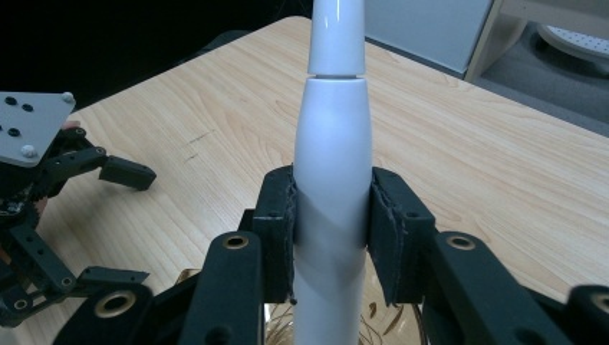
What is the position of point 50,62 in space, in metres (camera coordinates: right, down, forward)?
(-0.824, -0.362, 1.011)

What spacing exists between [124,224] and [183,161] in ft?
0.249

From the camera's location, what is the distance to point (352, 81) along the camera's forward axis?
0.284 ft

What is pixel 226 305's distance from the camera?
53 millimetres

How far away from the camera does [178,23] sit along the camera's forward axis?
1.258 meters

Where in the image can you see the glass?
[277, 324]

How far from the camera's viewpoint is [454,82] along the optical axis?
366 mm

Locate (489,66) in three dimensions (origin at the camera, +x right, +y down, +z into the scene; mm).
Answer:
(830, -476, 1382)

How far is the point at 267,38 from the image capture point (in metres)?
0.454

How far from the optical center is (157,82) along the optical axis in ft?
1.275

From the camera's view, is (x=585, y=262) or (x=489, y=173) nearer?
(x=585, y=262)

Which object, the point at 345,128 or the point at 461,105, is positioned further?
the point at 461,105

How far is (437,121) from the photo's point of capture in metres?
0.323

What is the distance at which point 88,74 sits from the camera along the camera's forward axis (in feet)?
3.656

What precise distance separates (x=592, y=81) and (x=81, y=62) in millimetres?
1994

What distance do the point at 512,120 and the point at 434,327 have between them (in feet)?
1.073

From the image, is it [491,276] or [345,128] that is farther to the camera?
[345,128]

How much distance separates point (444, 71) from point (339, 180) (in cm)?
142.3
